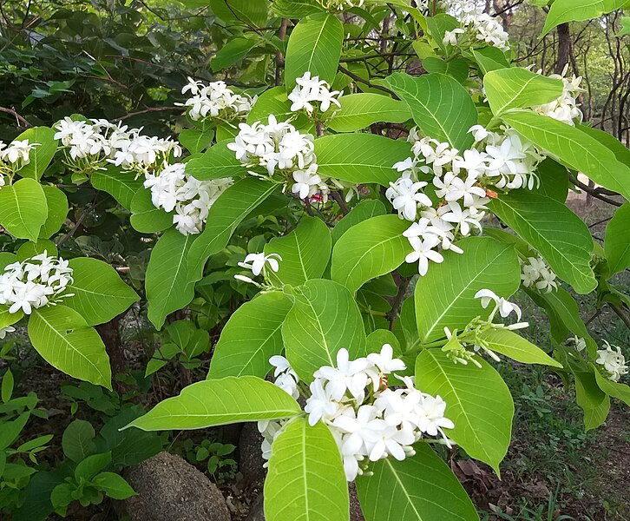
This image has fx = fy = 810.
Prompt: What width must the gripper clear to close on the flower cluster at (364, 408) (centimetres)? Digits only.
Response: 11.0

Prompt: Give me the depth of the white flower at (260, 262). Give it in centimetres. Digits only.
Response: 61.6

Prompt: Measure the width of the white petal cluster at (456, 188) from the image. Give it in centimetres. Digits only.
Response: 9.0

Prompt: How far does the camera sit from the rock at (173, 492) (centimetres)? Digits only.
Response: 131.2

